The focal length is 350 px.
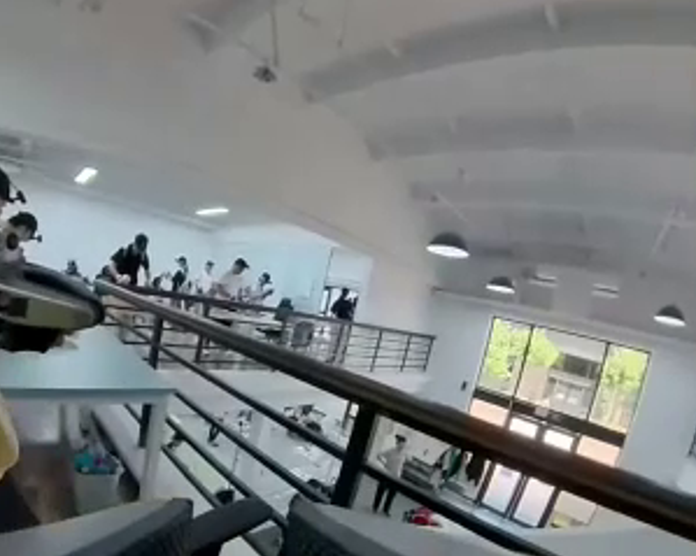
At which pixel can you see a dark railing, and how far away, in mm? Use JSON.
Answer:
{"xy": [552, 466], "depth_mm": 700}

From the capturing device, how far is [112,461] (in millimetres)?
1268

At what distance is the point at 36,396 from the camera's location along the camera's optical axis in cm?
86.3

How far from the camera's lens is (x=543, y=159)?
15.285 ft

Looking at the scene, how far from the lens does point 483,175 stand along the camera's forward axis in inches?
220.44

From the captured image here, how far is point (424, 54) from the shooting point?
3505 millimetres

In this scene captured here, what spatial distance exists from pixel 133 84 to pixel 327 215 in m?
3.31

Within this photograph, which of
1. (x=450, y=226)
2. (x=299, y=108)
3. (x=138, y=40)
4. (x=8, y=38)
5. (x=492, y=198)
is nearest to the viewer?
(x=8, y=38)

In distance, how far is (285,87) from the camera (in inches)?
169.34

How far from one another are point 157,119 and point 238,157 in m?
1.12

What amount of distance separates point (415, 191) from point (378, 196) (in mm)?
888

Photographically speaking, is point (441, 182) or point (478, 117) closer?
point (478, 117)

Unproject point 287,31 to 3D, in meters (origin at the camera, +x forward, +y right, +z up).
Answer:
(3.359, -0.485, 2.586)

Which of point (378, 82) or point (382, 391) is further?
point (378, 82)

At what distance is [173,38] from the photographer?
10.063 ft

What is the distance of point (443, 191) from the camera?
641.4 centimetres

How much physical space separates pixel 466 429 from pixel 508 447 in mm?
105

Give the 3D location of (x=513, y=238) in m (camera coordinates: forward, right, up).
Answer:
(7.073, 3.252, 0.808)
